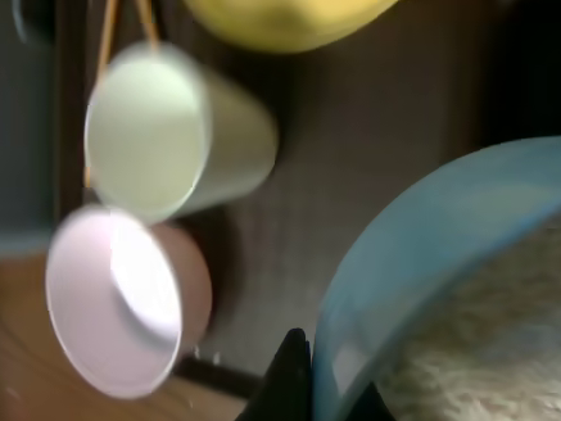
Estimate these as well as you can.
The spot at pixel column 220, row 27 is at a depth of 25.2 cm.
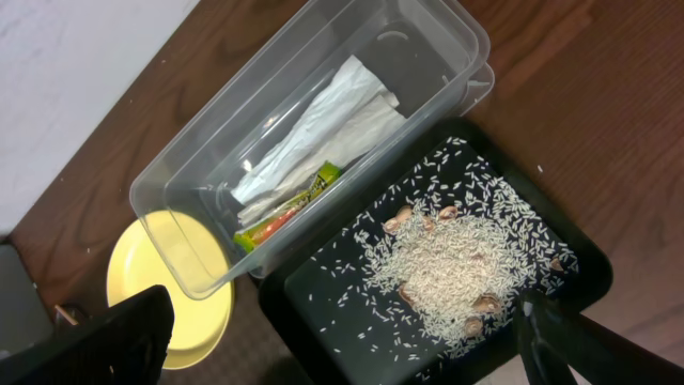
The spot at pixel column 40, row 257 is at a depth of 51.3 cm.
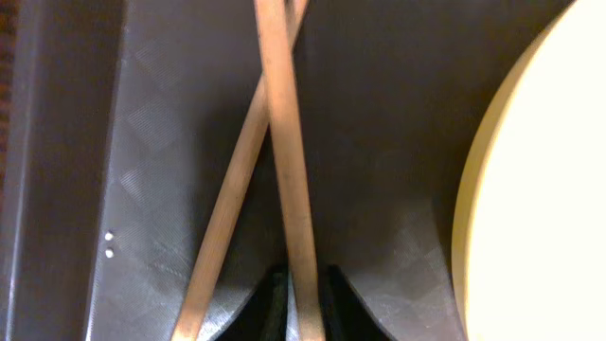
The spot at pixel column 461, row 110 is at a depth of 9.5 cm.
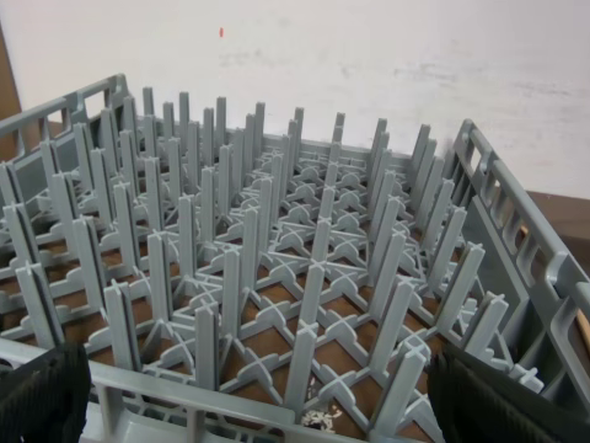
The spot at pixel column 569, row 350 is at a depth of 25.2 cm.
